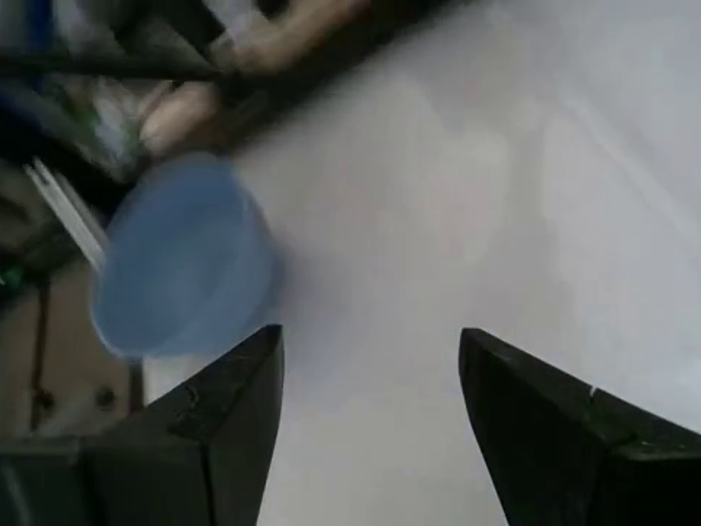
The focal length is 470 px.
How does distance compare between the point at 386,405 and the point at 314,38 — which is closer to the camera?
the point at 386,405

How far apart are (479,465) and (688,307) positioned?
0.135m

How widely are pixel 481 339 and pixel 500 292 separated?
0.687ft

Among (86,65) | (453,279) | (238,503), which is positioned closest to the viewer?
(238,503)

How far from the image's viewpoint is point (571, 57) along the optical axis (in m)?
0.337

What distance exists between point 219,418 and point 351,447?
0.258 meters

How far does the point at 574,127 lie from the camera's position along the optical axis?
315 mm

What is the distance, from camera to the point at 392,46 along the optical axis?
0.433 meters

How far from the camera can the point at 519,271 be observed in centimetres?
29.5

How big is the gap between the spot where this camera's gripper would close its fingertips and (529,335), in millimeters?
196

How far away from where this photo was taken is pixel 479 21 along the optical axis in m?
0.392

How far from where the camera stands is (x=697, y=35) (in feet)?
0.983

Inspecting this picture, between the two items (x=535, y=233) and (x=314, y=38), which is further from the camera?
(x=314, y=38)

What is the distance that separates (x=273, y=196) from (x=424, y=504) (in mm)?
283

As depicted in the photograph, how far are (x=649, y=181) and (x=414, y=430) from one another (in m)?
0.200

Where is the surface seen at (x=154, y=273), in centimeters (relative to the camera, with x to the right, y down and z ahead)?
(-17.4, 1.0, 40.9)

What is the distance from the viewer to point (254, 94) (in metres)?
0.427

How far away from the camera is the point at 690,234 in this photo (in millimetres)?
258

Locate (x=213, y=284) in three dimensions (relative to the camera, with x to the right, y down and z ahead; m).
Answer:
(-0.121, 0.019, 0.412)

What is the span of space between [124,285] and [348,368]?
0.205 meters

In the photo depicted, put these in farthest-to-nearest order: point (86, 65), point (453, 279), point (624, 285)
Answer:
point (86, 65) → point (453, 279) → point (624, 285)

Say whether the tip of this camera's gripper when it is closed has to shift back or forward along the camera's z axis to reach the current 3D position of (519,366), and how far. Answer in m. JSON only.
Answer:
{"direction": "back", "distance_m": 0.026}

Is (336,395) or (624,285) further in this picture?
(336,395)

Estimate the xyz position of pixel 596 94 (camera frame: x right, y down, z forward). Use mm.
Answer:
(161, -111, 317)

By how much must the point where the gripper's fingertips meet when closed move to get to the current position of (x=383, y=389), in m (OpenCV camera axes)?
(0.016, 0.063, 0.199)

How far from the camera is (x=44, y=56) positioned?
1.220 ft

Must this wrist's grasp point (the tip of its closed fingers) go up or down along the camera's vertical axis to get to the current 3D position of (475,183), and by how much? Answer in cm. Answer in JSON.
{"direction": "up", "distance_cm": 7.5}
